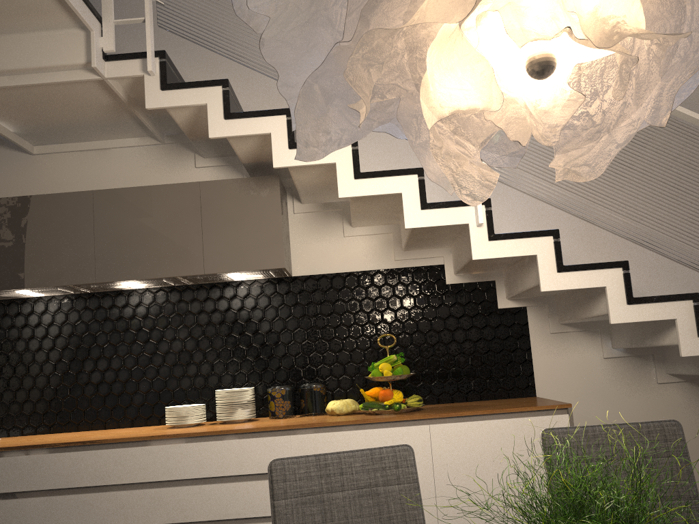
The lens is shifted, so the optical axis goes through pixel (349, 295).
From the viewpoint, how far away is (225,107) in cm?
285

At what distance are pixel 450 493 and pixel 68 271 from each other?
235 cm

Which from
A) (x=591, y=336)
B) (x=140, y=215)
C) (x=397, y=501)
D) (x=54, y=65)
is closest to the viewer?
(x=397, y=501)

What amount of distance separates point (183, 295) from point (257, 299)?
444mm

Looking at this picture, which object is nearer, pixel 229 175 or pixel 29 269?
pixel 29 269

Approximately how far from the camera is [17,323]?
3657 millimetres

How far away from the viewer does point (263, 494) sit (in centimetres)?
294

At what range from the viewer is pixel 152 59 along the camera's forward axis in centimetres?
284

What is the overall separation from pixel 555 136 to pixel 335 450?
82.2 inches

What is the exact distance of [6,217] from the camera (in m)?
3.38

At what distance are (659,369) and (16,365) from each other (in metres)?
3.81

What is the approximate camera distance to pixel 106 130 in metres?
3.62

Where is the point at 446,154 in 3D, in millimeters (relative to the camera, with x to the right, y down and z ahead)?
(193, -281, 1207)

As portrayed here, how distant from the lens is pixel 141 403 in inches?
141

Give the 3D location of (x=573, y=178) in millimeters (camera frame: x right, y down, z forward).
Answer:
(420, -220, 1135)

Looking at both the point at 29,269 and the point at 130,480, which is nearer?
the point at 130,480

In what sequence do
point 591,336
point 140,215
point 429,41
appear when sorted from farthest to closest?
point 591,336 → point 140,215 → point 429,41

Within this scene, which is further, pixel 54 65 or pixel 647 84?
pixel 54 65

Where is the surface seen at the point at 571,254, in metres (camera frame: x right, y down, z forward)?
(1.34, -0.25, 3.65)

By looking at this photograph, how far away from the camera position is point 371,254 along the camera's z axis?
3675 millimetres

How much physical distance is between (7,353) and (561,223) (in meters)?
3.44

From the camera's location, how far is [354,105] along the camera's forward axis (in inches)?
47.3

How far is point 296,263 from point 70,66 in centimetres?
157
